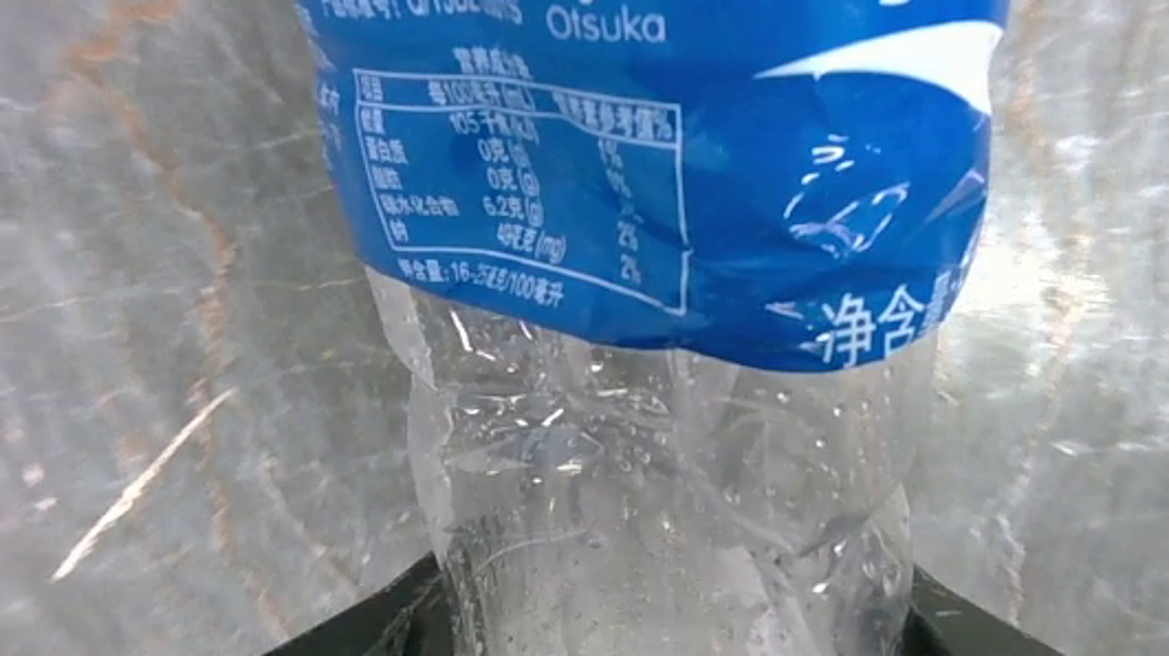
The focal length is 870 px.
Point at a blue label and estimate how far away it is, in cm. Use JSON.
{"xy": [641, 124], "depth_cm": 6.1}
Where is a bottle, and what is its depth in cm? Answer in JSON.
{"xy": [672, 531], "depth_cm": 9.7}
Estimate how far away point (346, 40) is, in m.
0.073
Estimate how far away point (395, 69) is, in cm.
7.2
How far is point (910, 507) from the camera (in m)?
0.182
